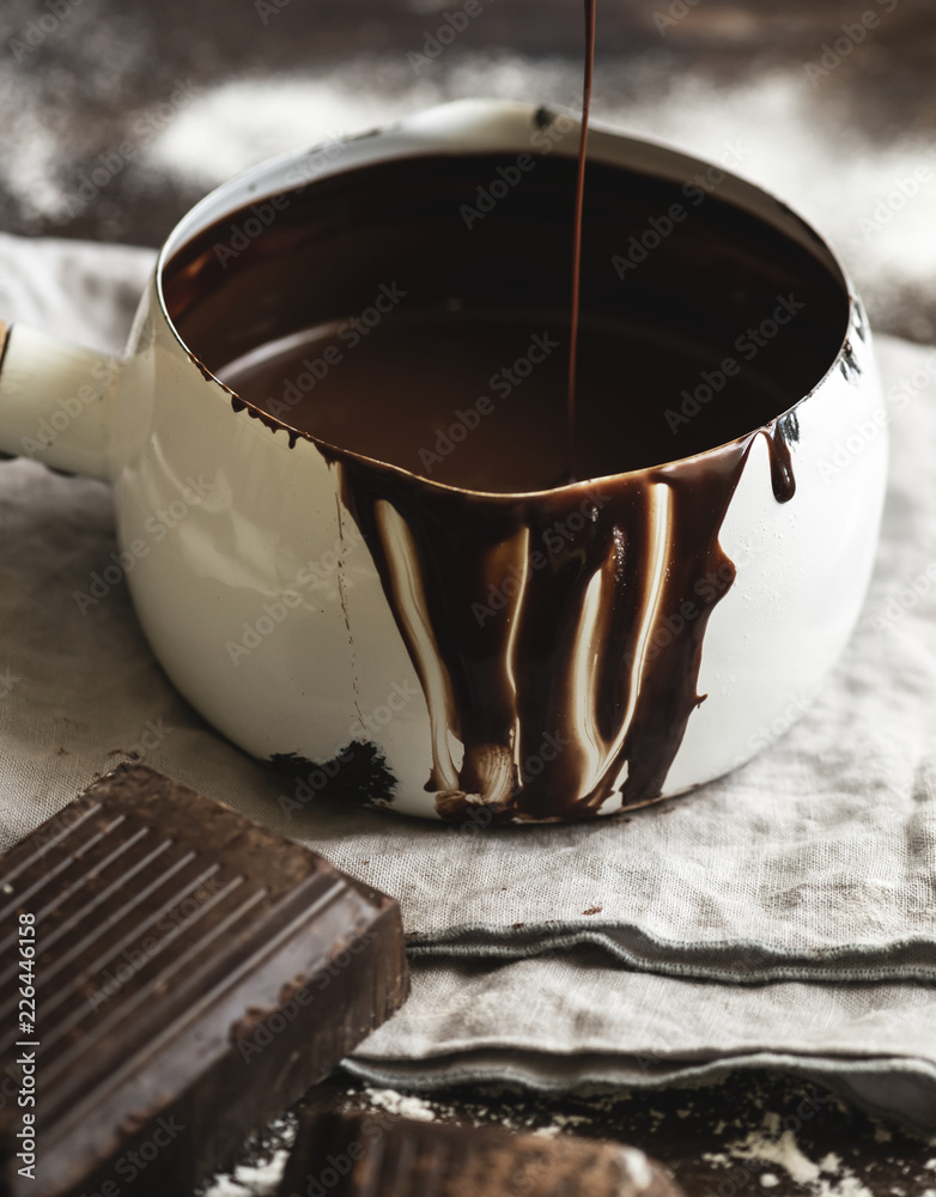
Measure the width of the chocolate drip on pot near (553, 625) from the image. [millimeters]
Roughly 63 millimeters.
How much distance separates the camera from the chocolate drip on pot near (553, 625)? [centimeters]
The depth is 40.6 centimeters.
